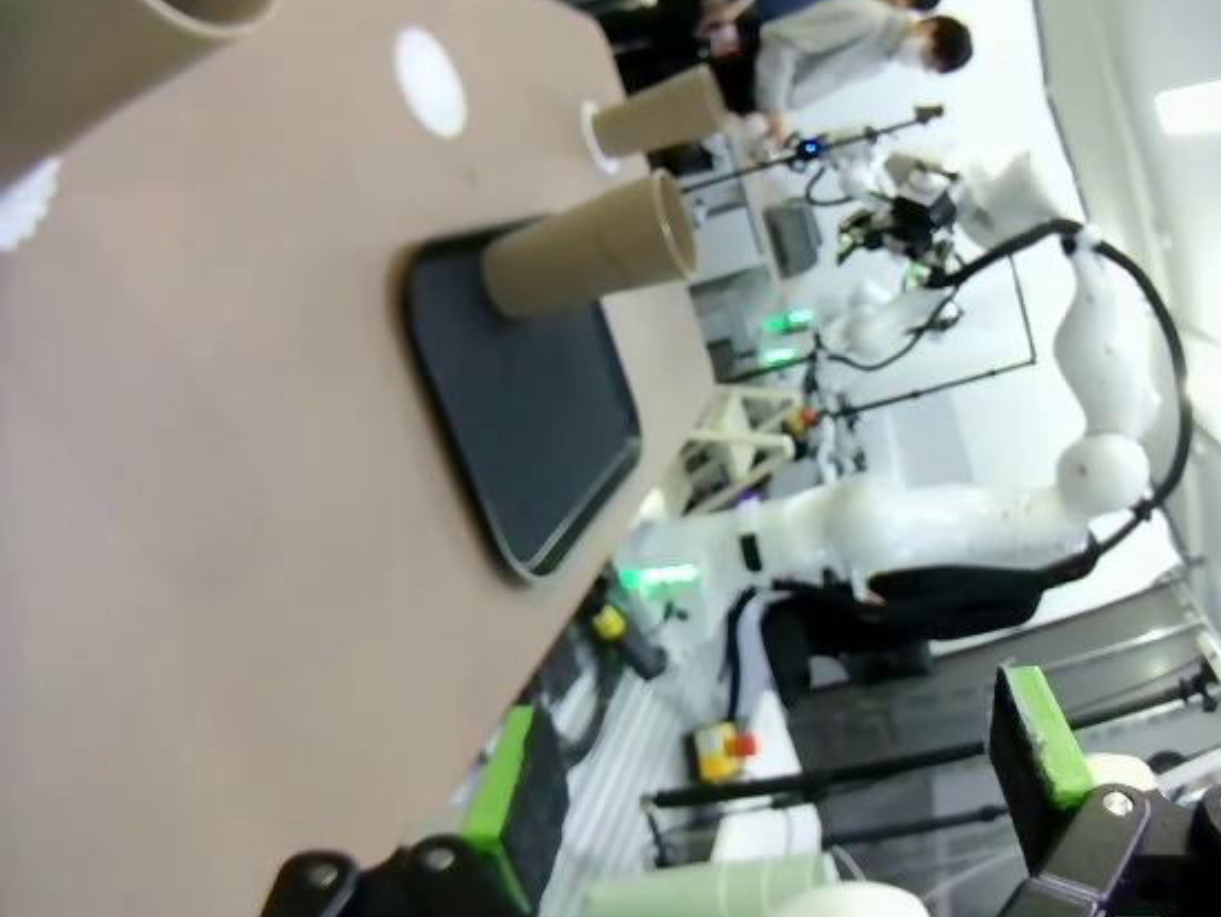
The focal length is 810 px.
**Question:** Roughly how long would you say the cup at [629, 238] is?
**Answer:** 17.1 cm

